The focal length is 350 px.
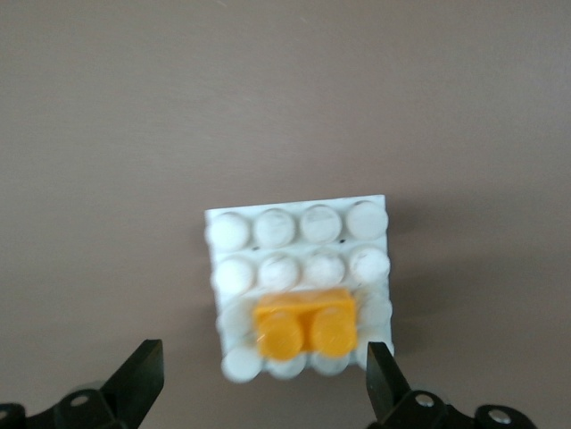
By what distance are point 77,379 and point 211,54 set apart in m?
0.27

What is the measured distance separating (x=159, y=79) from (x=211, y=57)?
0.04 meters

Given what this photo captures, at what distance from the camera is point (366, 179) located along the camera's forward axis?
0.25 meters

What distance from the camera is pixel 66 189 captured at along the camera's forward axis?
25.1cm

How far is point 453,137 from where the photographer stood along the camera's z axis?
0.802ft

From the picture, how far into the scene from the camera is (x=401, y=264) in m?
0.26

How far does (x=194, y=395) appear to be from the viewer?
0.27 meters

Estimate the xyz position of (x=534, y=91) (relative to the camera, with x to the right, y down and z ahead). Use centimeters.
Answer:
(17.3, -8.9, 24.0)

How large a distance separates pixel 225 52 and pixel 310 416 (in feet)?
0.93

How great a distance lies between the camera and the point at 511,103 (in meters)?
0.24

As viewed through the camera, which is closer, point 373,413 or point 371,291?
point 371,291

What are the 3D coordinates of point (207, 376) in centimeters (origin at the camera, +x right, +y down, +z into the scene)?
(-6.4, 12.5, 27.1)

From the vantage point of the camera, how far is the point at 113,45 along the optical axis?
0.778 ft

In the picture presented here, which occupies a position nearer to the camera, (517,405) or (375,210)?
(375,210)

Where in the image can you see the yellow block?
(307, 326)

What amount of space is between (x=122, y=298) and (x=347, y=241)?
17.6 cm

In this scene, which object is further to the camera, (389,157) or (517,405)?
(517,405)

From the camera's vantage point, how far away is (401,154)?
0.809 ft
